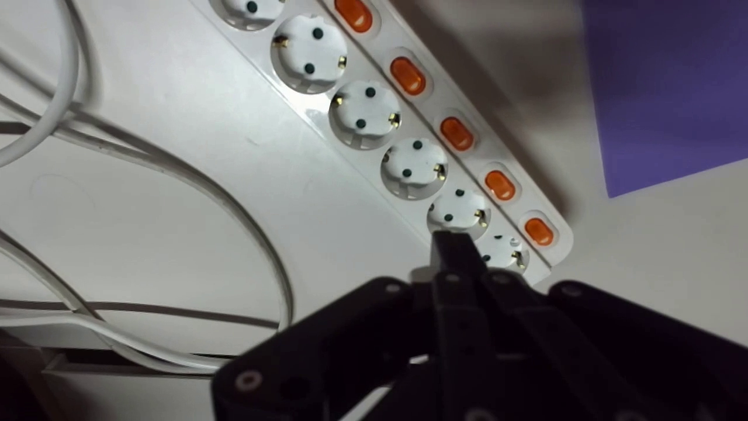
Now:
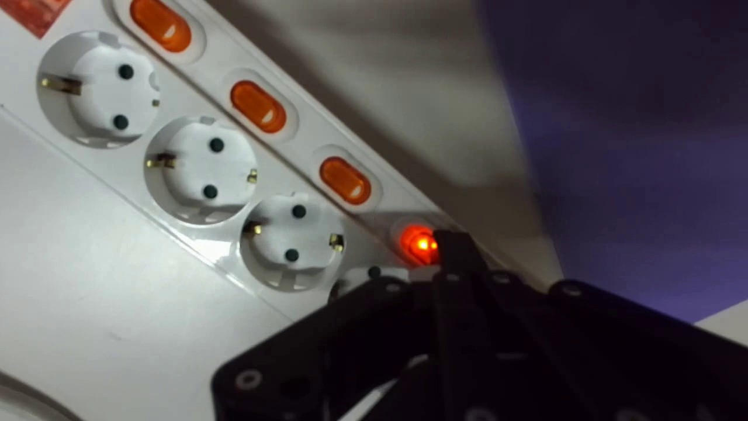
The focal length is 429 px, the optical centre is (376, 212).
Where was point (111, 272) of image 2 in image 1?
[248, 94]
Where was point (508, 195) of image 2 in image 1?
[557, 50]
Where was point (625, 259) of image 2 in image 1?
[650, 113]
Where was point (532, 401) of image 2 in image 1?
on the gripper
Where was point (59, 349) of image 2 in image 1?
[215, 148]
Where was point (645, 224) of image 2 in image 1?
[676, 82]
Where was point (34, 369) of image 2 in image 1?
[199, 160]
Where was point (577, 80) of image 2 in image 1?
out of view
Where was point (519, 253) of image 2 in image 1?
[559, 101]
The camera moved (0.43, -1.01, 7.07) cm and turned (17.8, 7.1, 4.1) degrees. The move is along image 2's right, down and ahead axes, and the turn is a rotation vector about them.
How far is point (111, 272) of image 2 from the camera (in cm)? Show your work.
Same point in image 1: (248, 94)
Lens distortion: small
With the camera's turn undone = (248, 94) rotated by (-17.8, -7.1, -4.1) degrees = (189, 239)
Shift in x = 189 - 111 = 78 px
Pixels from centre = 189 - 376 = -187 px
Depth = (focal length * move right - pixels from centre * move ahead) / shift = (429 * 0.43 - (-187) * 7.07) / 78 = (184.47 - (-1322.09)) / 78 = 1506.56 / 78 = 19.3 cm
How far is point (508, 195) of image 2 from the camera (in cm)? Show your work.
Same point in image 1: (557, 50)
Lens distortion: small
With the camera's turn undone = (557, 50) rotated by (-17.8, -7.1, -4.1) degrees = (481, 185)
Shift in x = 481 - 508 = -27 px
Pixels from centre = 481 - 376 = 105 px
Depth = (focal length * move right - pixels from centre * move ahead) / shift = (429 * 0.43 - 105 * 7.07) / (-27) = (184.47 - 742.35) / (-27) = -557.88 / (-27) = 20.7 cm
